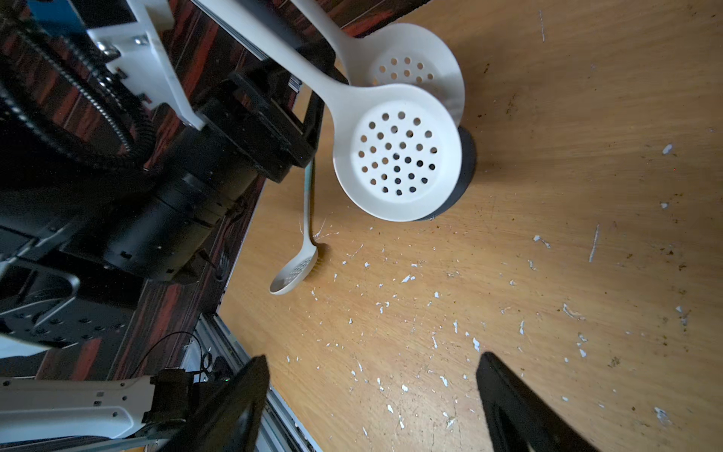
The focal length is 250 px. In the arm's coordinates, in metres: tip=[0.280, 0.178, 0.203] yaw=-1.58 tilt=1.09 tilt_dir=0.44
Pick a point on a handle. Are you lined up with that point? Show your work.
Handle: pixel (340, 40)
Spot straight below the gripper: (504, 363)
Offset right in the picture: about -0.025 m
Offset up in the picture: about 0.212 m
Picture right, in the arm's axes = (cos(yaw), sin(yaw)) = (cos(-1.58), sin(-1.58)) = (-0.009, -1.000)
Picture up, in the arm's axes = (-sin(yaw), cos(yaw)) = (1.000, -0.009)
Move = offset right * picture right + offset up * picture up = -0.025 * (-0.009, -1.000) + 0.212 * (1.000, -0.009) = (0.212, 0.023) m
Target = tip + move = (0.280, 0.178) + (0.212, 0.023) = (0.492, 0.201) m
Length of the move = sqrt(0.212^2 + 0.023^2) = 0.213 m
Lined up (within 0.02 m)? 0.213 >= 0.02, so no
